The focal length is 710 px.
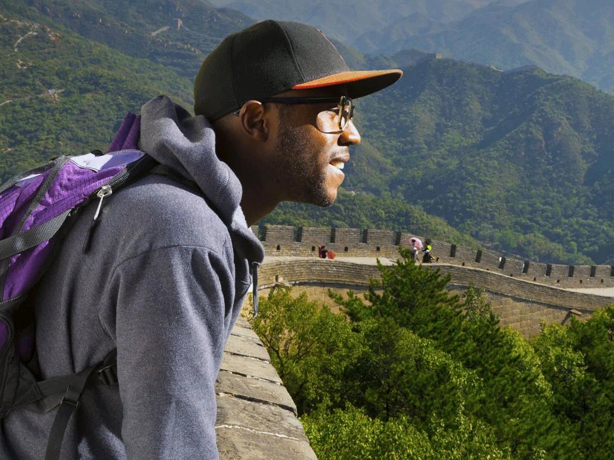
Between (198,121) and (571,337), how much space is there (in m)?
12.7

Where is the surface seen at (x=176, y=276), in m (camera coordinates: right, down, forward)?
(-0.20, 0.07, 1.11)

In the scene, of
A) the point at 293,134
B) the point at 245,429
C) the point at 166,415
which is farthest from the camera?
the point at 245,429

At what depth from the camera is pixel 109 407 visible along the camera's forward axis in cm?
131

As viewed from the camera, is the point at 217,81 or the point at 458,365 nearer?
the point at 217,81

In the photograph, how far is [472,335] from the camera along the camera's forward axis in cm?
992

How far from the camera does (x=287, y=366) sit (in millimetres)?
7186

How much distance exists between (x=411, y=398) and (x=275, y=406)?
417 centimetres

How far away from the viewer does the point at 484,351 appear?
9.62 meters

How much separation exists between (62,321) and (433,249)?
17.9 metres

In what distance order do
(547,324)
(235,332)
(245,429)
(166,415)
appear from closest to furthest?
(166,415), (245,429), (235,332), (547,324)

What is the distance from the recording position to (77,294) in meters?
1.24

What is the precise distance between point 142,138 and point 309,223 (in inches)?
1470

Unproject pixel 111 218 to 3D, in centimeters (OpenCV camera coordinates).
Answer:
(-32, -2, 119)

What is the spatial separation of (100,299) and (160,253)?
167 millimetres

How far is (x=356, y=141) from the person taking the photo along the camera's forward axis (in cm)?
152

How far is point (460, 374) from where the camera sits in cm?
751

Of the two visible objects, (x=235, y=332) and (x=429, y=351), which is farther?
(x=429, y=351)

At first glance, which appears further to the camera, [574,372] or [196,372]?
[574,372]

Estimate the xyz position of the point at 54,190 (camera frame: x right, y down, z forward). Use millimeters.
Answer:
(-447, -70, 1275)

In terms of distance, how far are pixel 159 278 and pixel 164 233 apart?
0.07m

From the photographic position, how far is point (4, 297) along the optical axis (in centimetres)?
124

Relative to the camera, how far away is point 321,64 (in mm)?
1407
